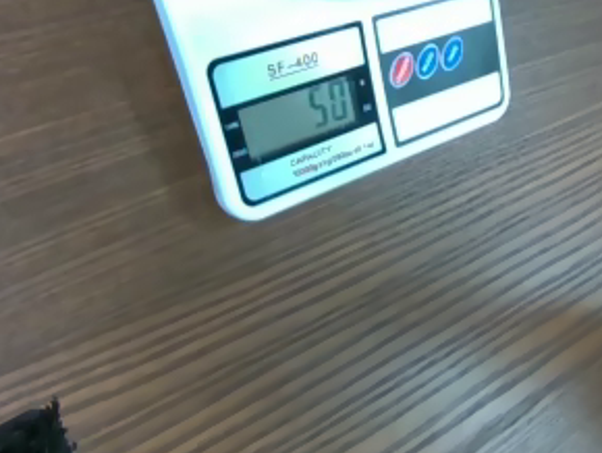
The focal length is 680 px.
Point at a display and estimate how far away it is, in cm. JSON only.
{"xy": [287, 119], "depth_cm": 25.6}
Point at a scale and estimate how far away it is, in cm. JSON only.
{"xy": [343, 73], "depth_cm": 26.7}
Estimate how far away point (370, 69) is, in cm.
27.4
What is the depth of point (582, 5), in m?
0.372
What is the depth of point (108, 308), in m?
0.241
